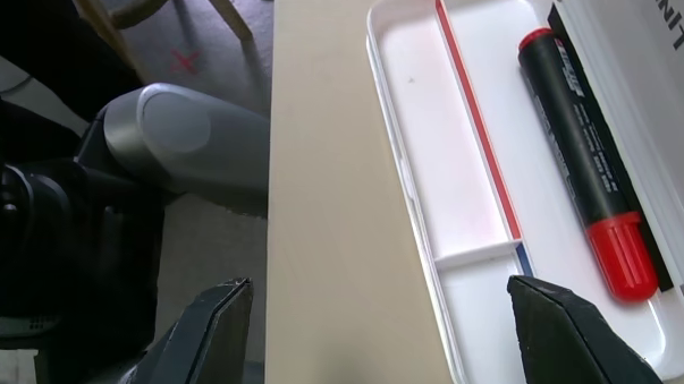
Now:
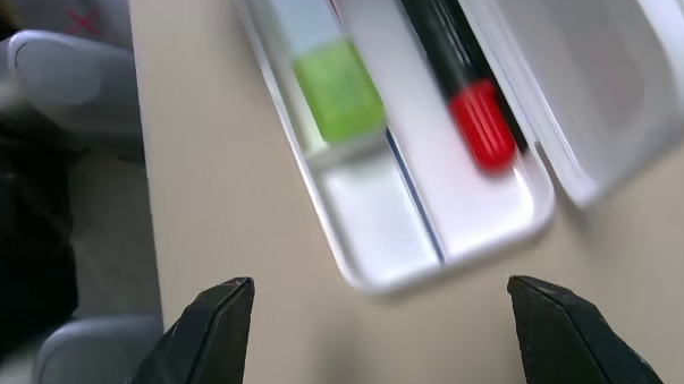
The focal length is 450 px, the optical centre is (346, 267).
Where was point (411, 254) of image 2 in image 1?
hidden
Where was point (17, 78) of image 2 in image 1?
[141, 125]
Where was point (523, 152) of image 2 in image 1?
[664, 290]
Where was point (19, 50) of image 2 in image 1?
[148, 101]
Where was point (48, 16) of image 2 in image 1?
[153, 53]
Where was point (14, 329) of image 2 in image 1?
[94, 359]
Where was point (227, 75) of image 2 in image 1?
[360, 165]
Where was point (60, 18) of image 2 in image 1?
[164, 56]
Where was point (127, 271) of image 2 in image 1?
[182, 295]
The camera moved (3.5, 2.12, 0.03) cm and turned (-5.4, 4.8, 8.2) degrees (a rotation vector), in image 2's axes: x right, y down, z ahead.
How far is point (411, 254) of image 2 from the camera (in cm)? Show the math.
In image 1: hidden, so can't triangulate
Depth by eye ≈ 17.8 cm
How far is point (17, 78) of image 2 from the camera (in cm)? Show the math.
In image 1: (141, 125)
Lens distortion: small
Corrected for the turn = (141, 125) rotated by (5.4, -4.8, -8.2) degrees = (63, 106)
Parallax in x = 63 - 17 = 46 px
Pixels from centre = 63 - 346 = -283 px
Depth = (focal length · move right - pixels from centre · move ahead) / parallax = (450 · 3.5 - (-283) · 0.03) / 46 = (1575 - (-8.49)) / 46 = 1583.49 / 46 = 34.4 cm
